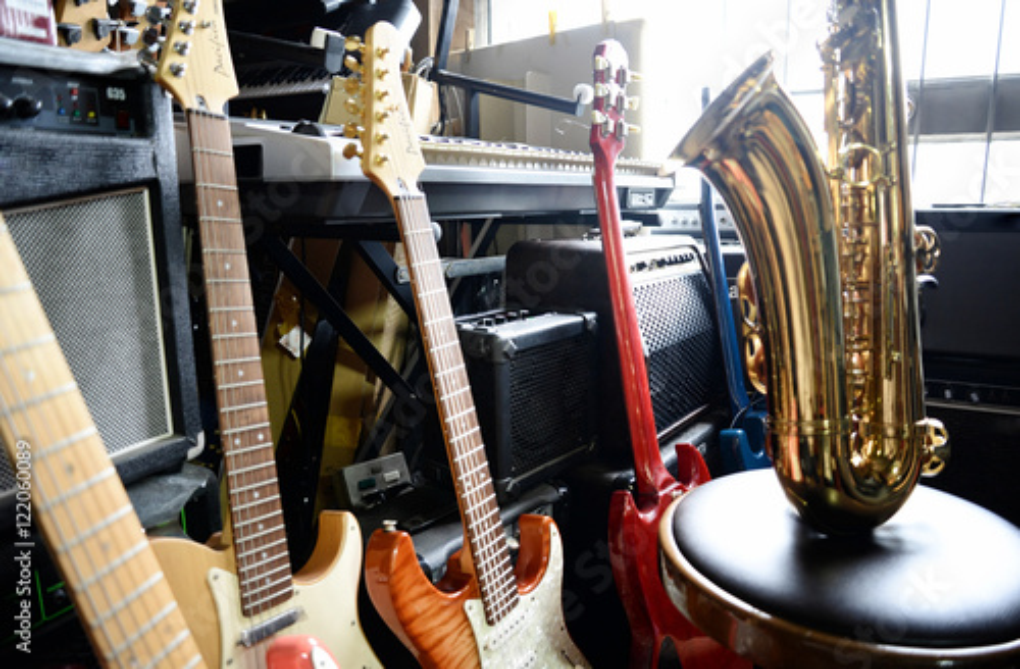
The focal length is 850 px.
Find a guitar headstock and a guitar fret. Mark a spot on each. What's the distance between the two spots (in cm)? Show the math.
Guitar headstock: pixel (384, 113), depth: about 93.6 cm
Guitar fret: pixel (76, 490), depth: about 57.3 cm
Difference in the image plane: about 38.0 cm
Depth difference = 93.6 - 57.3 = 36.3 cm
Total distance = sqrt(difference in the image plane^2 + depth difference^2) = sqrt(38.0^2 + 36.3^2) = 52.6 cm
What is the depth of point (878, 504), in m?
0.743
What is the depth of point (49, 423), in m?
0.563
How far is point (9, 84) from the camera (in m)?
0.690
